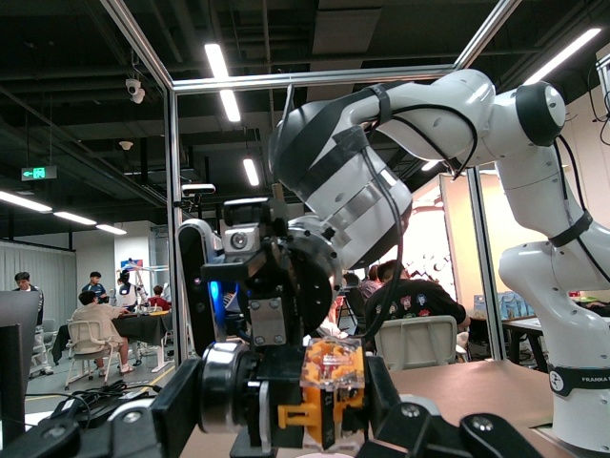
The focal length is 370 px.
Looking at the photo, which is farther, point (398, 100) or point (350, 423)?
point (398, 100)

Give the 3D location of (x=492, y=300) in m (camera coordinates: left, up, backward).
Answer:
(-0.670, -0.243, -1.336)

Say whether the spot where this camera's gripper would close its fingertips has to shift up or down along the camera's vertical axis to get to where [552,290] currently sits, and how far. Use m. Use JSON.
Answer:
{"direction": "down", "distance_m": 0.042}

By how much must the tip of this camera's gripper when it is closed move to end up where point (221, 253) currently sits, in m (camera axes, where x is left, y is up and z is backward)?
(0.070, 0.044, -0.178)

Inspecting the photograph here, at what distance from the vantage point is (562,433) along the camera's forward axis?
2.140ft

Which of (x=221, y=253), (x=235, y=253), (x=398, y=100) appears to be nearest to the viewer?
(x=235, y=253)

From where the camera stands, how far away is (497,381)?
115.1 centimetres

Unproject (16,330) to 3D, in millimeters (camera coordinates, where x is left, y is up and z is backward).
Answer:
(685, -229, -861)

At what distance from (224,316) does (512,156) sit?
49.6cm

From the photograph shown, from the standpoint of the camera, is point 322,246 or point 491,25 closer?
point 322,246

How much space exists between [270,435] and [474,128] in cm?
48.0

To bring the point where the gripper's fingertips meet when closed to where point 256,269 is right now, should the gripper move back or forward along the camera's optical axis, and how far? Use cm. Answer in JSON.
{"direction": "forward", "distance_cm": 6.3}

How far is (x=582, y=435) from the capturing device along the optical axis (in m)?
0.619

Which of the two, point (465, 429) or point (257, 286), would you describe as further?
point (257, 286)

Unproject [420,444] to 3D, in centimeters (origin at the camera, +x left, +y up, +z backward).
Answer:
(-3.0, -5.6, -9.7)

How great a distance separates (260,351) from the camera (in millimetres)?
274

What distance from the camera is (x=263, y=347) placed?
27.7cm

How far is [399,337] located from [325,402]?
182.5cm

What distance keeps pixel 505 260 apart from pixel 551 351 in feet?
0.604

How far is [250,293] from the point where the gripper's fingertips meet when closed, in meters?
0.121

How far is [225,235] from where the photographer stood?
0.758 feet

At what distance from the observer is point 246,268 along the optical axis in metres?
0.215

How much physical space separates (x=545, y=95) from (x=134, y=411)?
0.580 metres

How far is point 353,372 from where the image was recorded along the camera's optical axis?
0.453 ft

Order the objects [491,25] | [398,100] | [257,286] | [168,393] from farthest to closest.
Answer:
[491,25] > [398,100] > [257,286] > [168,393]

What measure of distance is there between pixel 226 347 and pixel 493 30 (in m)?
1.403

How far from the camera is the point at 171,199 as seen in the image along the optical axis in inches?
52.77
